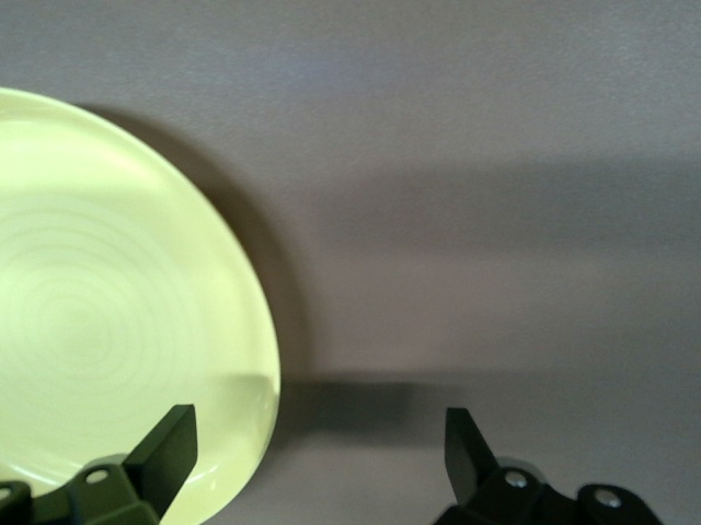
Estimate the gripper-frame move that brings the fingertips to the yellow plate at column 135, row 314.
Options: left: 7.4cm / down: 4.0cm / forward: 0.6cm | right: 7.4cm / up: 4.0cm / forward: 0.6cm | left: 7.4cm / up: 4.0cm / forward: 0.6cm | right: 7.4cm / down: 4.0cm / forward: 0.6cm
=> left: 7.4cm / up: 4.0cm / forward: 0.6cm
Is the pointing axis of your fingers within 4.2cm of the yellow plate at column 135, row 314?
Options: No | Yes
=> No
